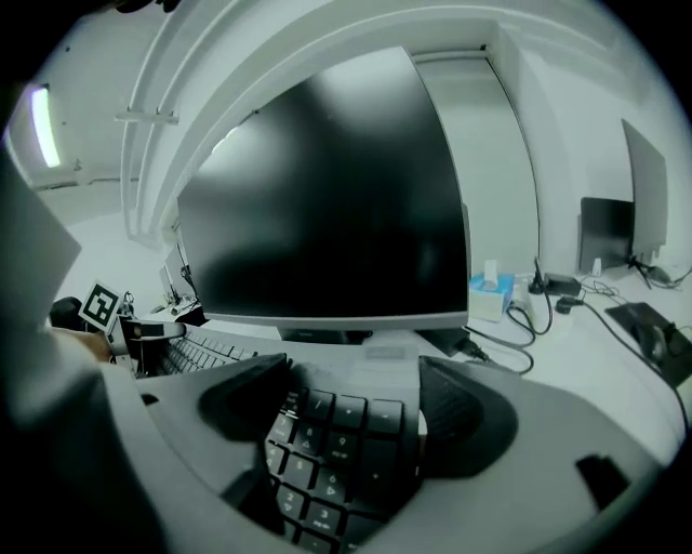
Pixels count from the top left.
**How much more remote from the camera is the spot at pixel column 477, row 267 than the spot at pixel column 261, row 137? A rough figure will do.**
407 mm

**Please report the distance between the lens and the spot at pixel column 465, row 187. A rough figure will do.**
523 mm

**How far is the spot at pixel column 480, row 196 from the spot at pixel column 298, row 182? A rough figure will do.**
705 mm

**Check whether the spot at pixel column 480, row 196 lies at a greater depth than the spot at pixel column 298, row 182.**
yes

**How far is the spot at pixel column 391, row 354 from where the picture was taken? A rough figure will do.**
88 mm

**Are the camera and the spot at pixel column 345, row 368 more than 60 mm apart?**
yes

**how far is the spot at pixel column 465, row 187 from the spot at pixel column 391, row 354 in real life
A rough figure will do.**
743 mm

